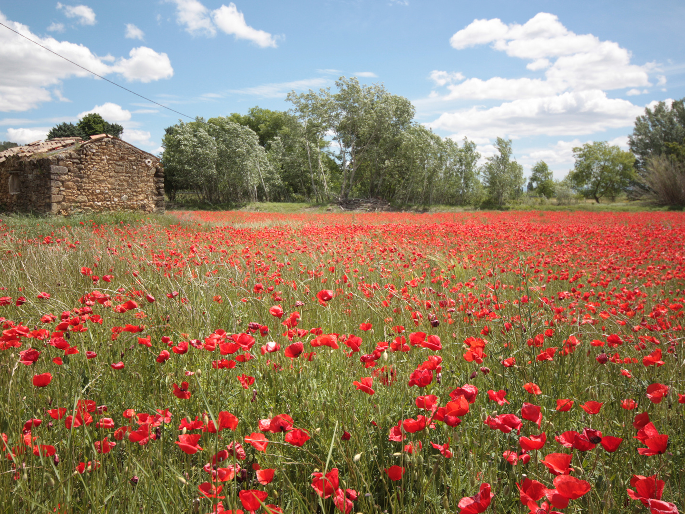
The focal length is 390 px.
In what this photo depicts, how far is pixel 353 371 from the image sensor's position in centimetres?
211

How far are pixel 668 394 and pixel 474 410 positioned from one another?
0.78 m

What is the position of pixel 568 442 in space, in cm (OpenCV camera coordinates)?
(71, 58, 126)

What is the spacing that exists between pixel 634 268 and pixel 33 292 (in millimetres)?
6807

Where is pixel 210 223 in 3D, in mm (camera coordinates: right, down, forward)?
(-4654, -1183, 13554)

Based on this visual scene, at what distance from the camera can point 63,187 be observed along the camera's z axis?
47.2 feet

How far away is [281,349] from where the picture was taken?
2.37 metres

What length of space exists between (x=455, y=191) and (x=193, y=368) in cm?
4159

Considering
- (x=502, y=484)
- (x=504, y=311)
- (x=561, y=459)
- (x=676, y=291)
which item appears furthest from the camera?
(x=676, y=291)

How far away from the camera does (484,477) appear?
1533 millimetres

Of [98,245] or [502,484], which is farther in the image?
[98,245]

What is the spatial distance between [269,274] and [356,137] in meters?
33.5

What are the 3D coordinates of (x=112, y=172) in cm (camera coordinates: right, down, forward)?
(-972, -356, 1606)

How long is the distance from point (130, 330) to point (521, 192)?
6026 centimetres

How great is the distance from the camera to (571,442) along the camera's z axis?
125 cm

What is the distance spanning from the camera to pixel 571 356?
7.70 ft

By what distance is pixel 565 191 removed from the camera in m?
44.0

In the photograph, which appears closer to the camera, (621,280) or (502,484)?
(502,484)

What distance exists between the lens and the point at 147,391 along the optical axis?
205cm

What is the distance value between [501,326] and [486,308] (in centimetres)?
34

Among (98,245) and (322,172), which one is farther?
(322,172)

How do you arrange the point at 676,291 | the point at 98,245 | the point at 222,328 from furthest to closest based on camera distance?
1. the point at 98,245
2. the point at 676,291
3. the point at 222,328

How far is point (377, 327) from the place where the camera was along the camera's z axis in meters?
3.06
